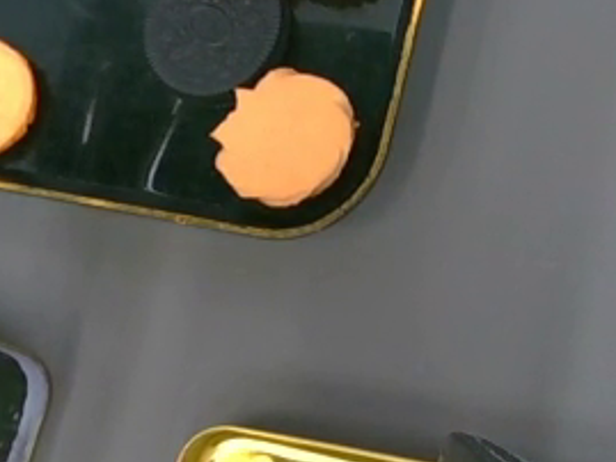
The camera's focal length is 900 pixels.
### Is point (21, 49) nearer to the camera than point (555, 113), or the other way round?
Point (555, 113)

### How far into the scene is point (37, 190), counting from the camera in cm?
28.3 centimetres

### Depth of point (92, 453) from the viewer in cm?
28.6 centimetres

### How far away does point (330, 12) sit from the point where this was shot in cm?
29.1 centimetres

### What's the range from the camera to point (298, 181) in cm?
26.4 centimetres

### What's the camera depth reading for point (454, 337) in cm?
26.5 centimetres

